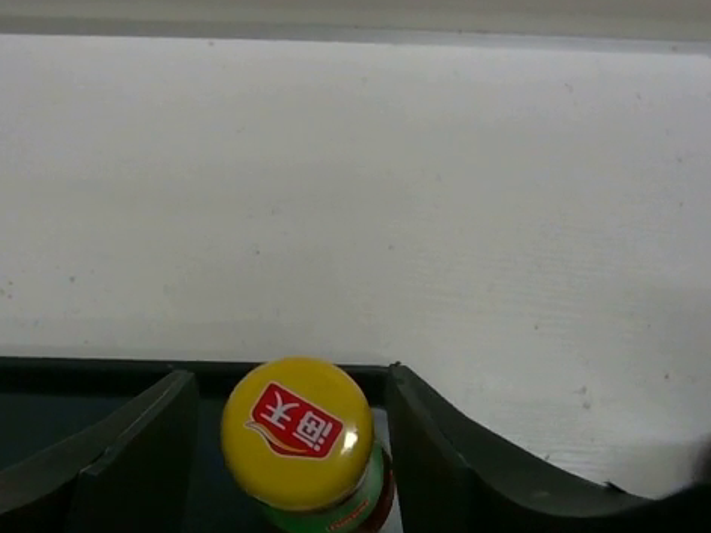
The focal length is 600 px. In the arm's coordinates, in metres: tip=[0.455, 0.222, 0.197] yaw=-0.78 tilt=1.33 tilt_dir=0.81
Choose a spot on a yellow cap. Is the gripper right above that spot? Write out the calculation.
Yellow cap: at (296, 434)
Where the gripper would land: (290, 382)
Gap right in the picture ≈ 0.003 m
Gap up in the picture ≈ -0.018 m
Picture right, in the arm's axes = (cos(yaw), sin(yaw)) = (cos(-0.78), sin(-0.78)) = (0.711, -0.703)
Picture up, in the arm's axes = (-sin(yaw), cos(yaw)) = (0.703, 0.711)
Move = gap right · picture right + gap up · picture up = 0.003 · (0.711, -0.703) + (-0.018) · (0.703, 0.711) = (-0.011, -0.015) m
Target = tip + move = (0.455, 0.222) + (-0.011, -0.015) = (0.444, 0.207) m
Length of the move = √((-0.011)² + (-0.015)²) = 0.019 m
Lined up (within 0.02 m)? 0.019 < 0.02, so yes
